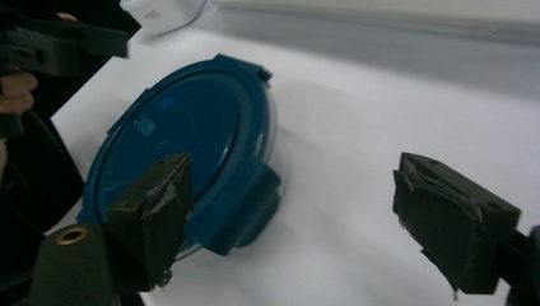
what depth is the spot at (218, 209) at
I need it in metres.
0.138
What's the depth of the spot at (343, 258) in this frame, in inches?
6.5
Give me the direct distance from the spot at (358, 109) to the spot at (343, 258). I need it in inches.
4.3
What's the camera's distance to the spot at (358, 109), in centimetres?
21.2
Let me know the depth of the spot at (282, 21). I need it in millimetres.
312
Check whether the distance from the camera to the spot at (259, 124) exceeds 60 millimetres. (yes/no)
Yes.
